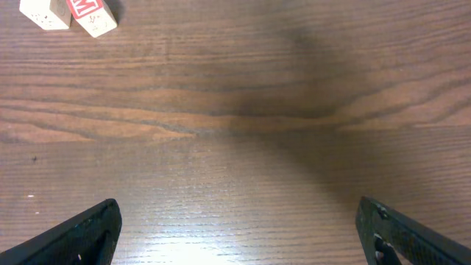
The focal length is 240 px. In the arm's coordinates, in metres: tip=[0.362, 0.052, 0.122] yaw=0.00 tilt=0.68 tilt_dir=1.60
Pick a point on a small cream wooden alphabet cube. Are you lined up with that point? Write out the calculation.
Small cream wooden alphabet cube: at (48, 12)
Spot straight below the gripper: (237, 203)
Offset right in the image ~ -0.191 m
Offset up in the image ~ 0.186 m
Image right, in the arm's axes = (cos(yaw), sin(yaw)) = (cos(0.00), sin(0.00)) = (1.000, 0.000)
Image up, in the arm's axes = (-sin(yaw), cos(yaw)) = (0.000, 1.000)
Move = offset right * image right + offset up * image up = -0.191 * (1.000, 0.000) + 0.186 * (0.000, 1.000) = (-0.191, 0.186) m
New position = tip + move = (0.362, 0.052) + (-0.191, 0.186) = (0.171, 0.238) m
Distance to move = sqrt((-0.191)**2 + 0.186**2) = 0.267 m
Lined up (within 0.02 m)? 0.267 >= 0.02, so no
